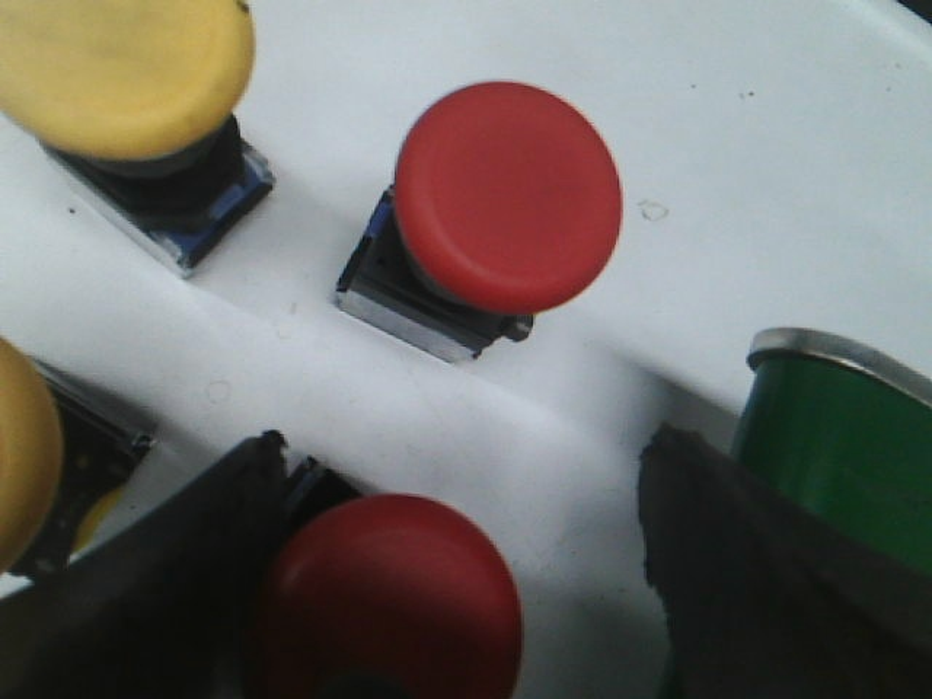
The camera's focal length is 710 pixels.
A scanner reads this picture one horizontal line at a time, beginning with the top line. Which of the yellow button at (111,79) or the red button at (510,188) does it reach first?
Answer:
the yellow button
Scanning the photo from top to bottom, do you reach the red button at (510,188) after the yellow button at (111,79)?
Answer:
yes
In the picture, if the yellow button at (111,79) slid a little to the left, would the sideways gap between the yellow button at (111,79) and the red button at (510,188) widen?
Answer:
yes
